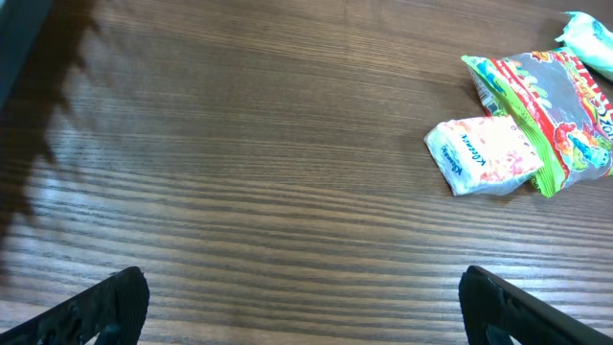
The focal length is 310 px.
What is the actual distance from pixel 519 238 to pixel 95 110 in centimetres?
32.7

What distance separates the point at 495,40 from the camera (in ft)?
1.111

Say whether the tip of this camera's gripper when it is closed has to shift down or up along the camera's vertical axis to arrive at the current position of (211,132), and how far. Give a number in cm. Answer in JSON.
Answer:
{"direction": "up", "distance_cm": 6.3}

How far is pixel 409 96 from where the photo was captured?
0.911 feet

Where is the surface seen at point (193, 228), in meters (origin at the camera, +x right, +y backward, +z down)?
(-0.071, -0.194, 0.035)

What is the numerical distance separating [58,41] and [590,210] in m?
0.451

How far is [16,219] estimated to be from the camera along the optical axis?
0.175 m

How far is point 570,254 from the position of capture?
0.804 ft

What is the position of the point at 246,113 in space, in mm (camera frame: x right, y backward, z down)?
(-46, -235, -45)

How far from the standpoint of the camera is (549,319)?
6.2 centimetres

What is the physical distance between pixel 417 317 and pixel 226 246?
0.429 ft

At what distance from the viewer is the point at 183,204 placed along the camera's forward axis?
0.198 metres

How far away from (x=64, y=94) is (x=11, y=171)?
60 millimetres

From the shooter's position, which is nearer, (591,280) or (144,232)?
(144,232)

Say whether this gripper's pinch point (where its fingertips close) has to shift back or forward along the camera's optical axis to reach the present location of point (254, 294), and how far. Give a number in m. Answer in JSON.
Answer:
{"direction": "forward", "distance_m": 0.090}

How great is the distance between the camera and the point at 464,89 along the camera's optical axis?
29.6 cm

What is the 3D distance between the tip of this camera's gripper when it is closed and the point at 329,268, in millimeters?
110

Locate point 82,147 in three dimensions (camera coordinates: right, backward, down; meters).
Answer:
(-0.146, -0.199, -0.017)

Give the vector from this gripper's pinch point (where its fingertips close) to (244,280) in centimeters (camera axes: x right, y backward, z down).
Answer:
(-3.7, -9.3, 3.1)

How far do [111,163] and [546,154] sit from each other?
12.29 inches

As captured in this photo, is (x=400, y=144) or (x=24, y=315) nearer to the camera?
(x=24, y=315)

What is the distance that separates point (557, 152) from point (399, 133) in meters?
0.119

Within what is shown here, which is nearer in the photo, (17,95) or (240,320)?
(240,320)

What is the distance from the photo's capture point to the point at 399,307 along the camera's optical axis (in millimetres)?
201

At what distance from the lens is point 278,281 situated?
19.2 cm

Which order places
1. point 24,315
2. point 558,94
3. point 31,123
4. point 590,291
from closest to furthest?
1. point 24,315
2. point 31,123
3. point 590,291
4. point 558,94

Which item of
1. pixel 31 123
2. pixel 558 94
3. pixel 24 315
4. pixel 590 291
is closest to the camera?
pixel 24 315
